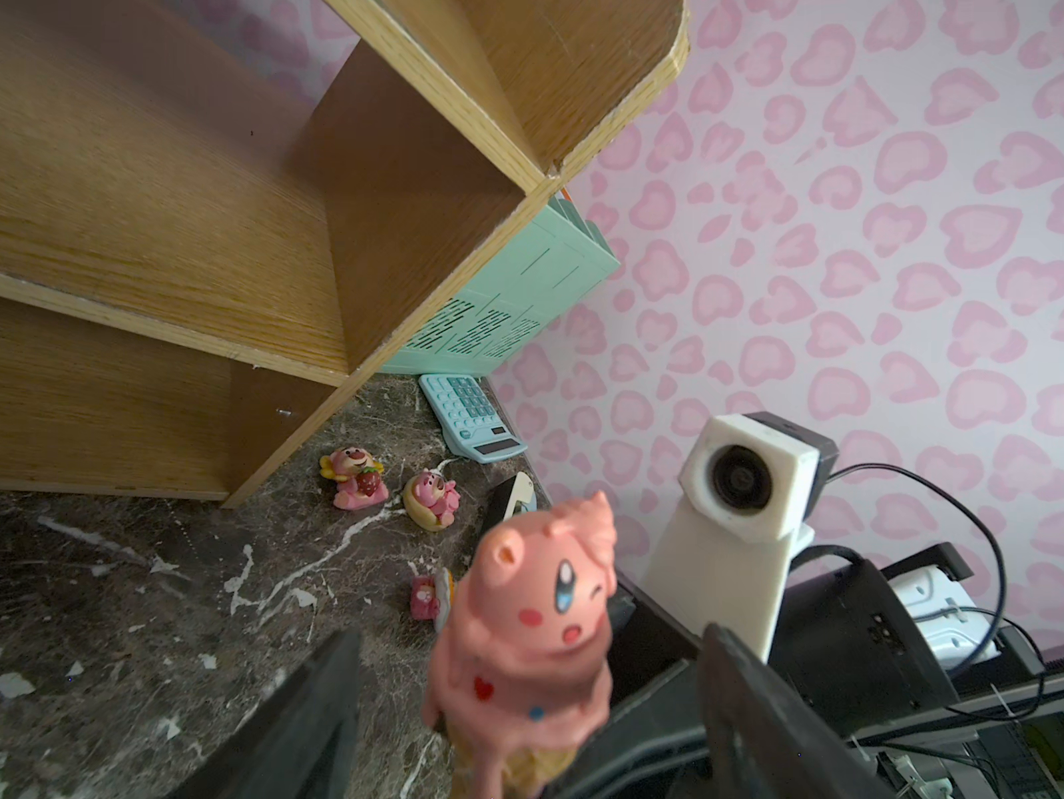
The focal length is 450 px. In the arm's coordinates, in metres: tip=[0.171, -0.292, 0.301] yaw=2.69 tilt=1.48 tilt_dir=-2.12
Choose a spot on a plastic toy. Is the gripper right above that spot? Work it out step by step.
Plastic toy: at (519, 673)
Spot straight below the gripper: (534, 651)
Error right in the picture ~ -0.006 m
Error up in the picture ~ -0.008 m
Picture right, in the arm's axes = (cos(yaw), sin(yaw)) = (cos(2.69), sin(2.69)) = (-0.900, 0.436)
Picture up, in the arm's axes = (-sin(yaw), cos(yaw)) = (-0.436, -0.900)
Move = error right * picture right + error up * picture up = -0.006 * (-0.900, 0.436) + (-0.008) * (-0.436, -0.900) = (0.009, 0.005) m
New position = tip + move = (0.171, -0.292) + (0.009, 0.005) = (0.180, -0.287) m
Length of the move = sqrt(0.009**2 + 0.005**2) = 0.010 m
Lined up (within 0.02 m)? 0.010 < 0.02, so yes
